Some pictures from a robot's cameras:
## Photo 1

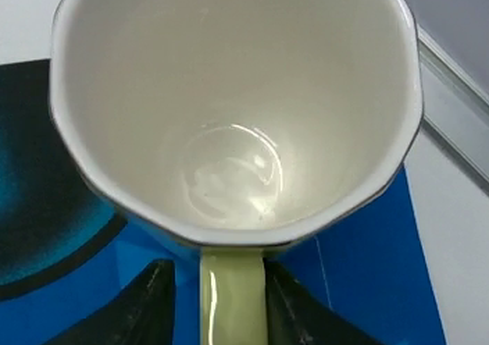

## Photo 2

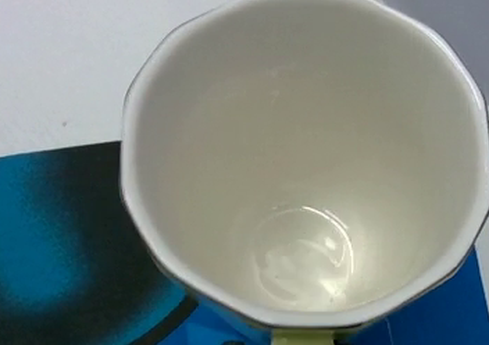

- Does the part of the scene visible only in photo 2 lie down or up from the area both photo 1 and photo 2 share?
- Up.
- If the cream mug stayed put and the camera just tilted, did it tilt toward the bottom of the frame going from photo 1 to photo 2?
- No.
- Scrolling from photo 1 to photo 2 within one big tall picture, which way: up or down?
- Up.
